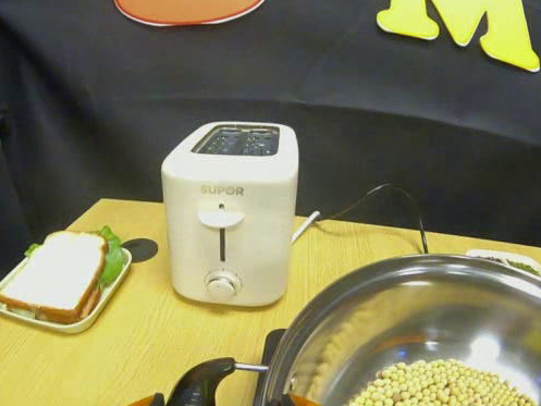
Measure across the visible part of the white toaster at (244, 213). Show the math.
True size ≈ 11.0 cm
Opposite edges: (166, 213), (294, 213)
Apparent size = 294 - 166 = 128 px
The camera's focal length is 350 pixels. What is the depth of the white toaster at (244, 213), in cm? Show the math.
Depth = focal length · true size / apparent size = 350 · 11.0 / 128 = 30.1 cm
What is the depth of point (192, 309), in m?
0.34
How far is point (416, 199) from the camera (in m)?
0.58
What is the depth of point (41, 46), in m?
0.46
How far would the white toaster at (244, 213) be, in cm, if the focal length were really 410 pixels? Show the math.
Depth = focal length · true size / apparent size = 410 · 11.0 / 128 = 35.2 cm
